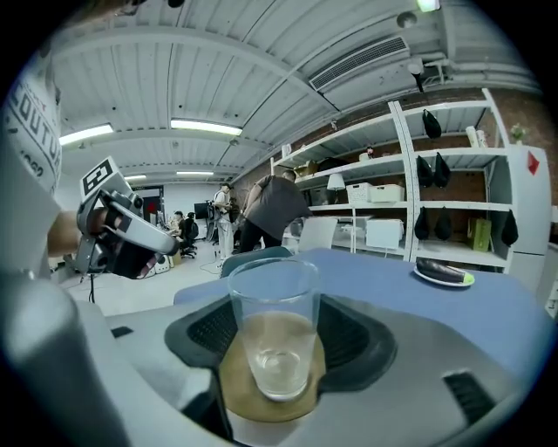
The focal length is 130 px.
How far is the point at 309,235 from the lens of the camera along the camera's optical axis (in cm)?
138.2

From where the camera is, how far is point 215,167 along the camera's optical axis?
4.048 m

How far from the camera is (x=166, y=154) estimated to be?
8.580 feet

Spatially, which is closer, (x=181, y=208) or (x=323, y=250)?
(x=323, y=250)

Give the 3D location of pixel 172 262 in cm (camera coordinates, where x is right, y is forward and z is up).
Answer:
(-225.2, 227.9, -73.8)

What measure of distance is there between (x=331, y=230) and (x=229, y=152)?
359.7 centimetres

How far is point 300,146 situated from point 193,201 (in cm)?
464.5

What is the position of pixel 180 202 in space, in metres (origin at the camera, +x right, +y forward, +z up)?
(-3.957, 4.494, 0.977)

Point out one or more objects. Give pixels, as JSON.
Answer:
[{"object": "plate", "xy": [235, 394]}, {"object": "glass", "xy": [275, 323]}]

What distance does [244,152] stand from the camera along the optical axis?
11.368 feet

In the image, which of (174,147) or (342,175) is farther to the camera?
(174,147)

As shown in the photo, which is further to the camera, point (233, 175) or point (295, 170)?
point (233, 175)

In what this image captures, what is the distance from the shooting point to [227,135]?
2420mm

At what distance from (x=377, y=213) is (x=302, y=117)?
2.231 m

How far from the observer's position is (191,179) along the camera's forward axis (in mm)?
4514

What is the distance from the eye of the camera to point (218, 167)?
4.110 meters

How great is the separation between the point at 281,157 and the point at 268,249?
9.861 ft

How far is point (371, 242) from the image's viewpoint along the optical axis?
3.443ft
